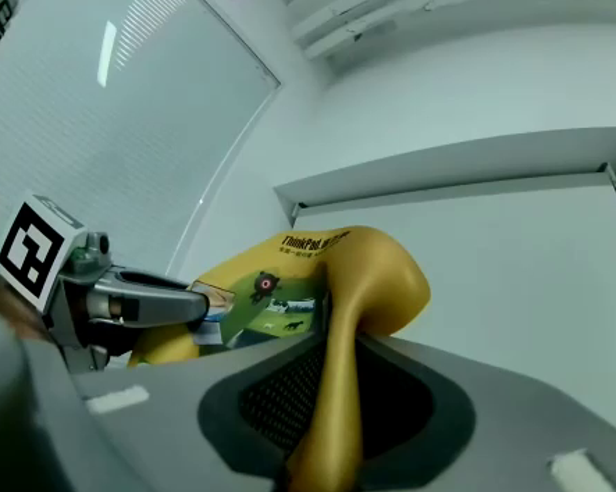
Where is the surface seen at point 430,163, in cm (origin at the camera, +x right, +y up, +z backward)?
(20.8, 14.4, -30.8)

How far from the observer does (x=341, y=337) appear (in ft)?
0.315

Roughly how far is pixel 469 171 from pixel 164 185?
99.5 centimetres

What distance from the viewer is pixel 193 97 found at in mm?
796

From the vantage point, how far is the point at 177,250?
2.519ft

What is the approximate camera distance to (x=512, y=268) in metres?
0.210

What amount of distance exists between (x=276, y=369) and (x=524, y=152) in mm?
408

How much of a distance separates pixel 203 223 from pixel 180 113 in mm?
508

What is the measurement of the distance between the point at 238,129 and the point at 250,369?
1098 millimetres

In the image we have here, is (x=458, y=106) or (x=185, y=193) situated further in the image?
(x=185, y=193)

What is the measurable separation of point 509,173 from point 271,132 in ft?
2.747

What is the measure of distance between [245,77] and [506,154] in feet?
3.389

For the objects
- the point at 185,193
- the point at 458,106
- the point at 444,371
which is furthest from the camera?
the point at 185,193

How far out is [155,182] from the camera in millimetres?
745

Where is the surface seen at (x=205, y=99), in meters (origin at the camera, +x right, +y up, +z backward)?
(-0.494, 0.656, -0.815)

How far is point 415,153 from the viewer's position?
311 mm

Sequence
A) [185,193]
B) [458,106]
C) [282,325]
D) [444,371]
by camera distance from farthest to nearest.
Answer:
[185,193], [458,106], [282,325], [444,371]

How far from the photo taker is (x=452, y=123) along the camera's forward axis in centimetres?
27.9

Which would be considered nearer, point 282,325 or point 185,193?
point 282,325

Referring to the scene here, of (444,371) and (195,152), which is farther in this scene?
(195,152)

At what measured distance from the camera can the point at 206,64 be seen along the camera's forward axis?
2.576 feet

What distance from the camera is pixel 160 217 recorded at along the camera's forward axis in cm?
76.3

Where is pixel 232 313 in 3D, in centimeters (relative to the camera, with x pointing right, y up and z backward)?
(-6.1, -5.4, -16.5)
